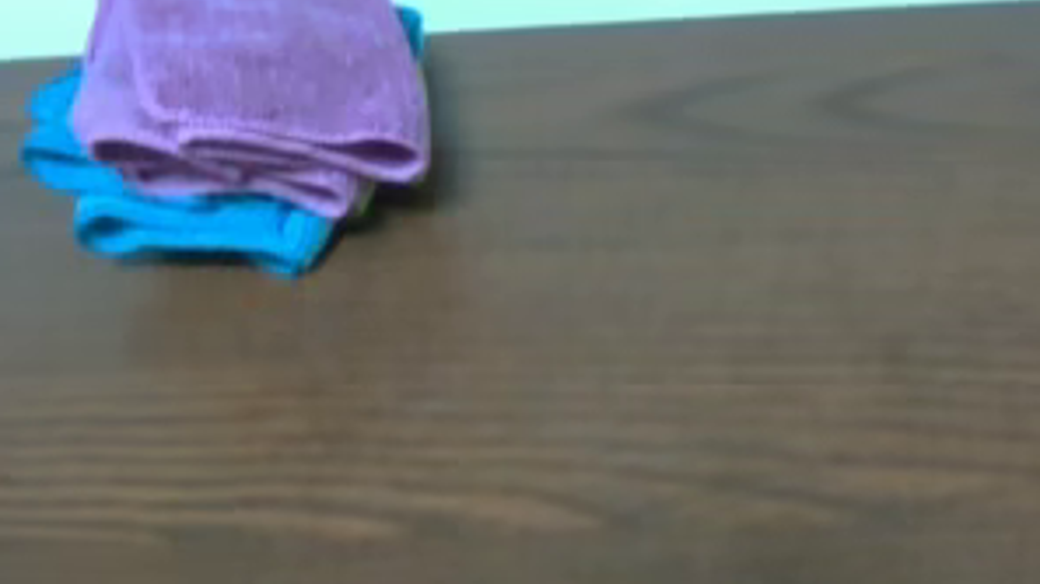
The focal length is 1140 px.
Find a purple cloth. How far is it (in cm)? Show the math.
Location: (250, 96)
Edges: (86, 61), (421, 86)
Size in pixels = √((421 − 86)² + (86 − 61)²) = 336 px
True size ≈ 12.2 cm
Depth = focal length × true size / size in pixels = 1140 × 12.2 / 336 = 41.4 cm
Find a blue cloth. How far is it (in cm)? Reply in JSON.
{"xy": [134, 225], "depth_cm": 44.0}
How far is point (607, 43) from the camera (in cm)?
59.1
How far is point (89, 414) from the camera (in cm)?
39.5
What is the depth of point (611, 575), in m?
0.328
